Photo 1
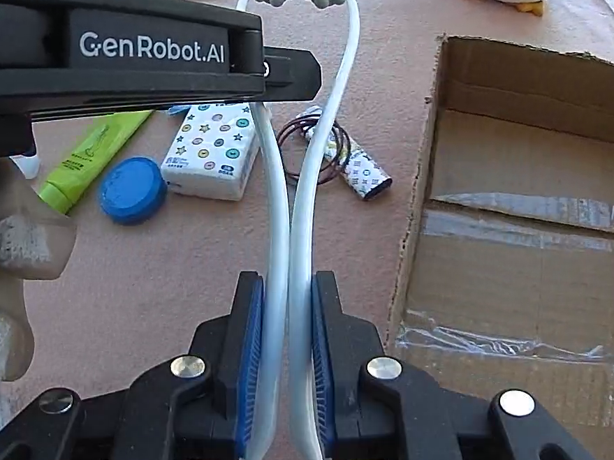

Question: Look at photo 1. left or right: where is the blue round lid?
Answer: left

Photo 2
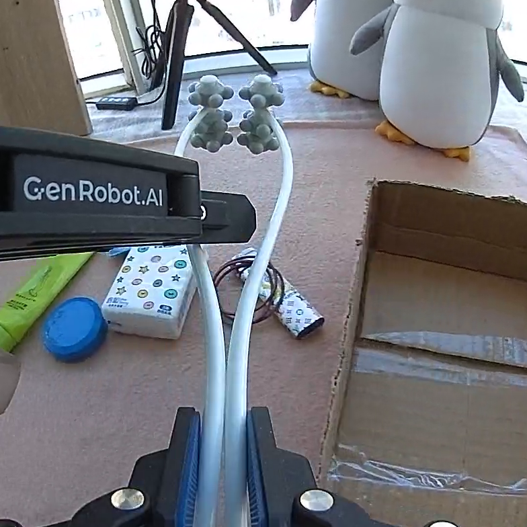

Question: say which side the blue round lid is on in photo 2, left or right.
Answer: left

